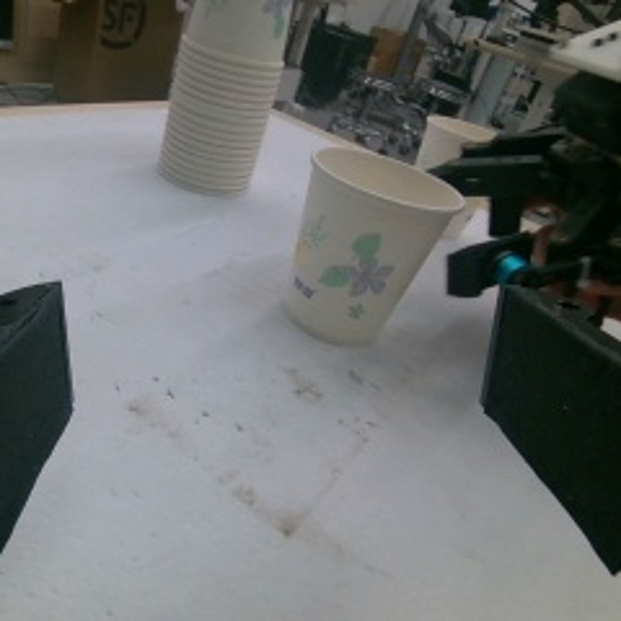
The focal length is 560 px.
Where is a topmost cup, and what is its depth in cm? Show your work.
Position in the image: (236, 27)
Edge pixels: (187, 31), (285, 31)
Apparent span = 285 - 187 = 98 px
True span ~ 6.4 cm
Depth = focal length * true span / apparent span = 560 * 6.4 / 98 = 36.6 cm
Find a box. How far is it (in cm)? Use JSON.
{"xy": [120, 34], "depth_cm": 249.9}
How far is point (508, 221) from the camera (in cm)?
31.5
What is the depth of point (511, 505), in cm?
21.7
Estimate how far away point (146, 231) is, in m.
0.333
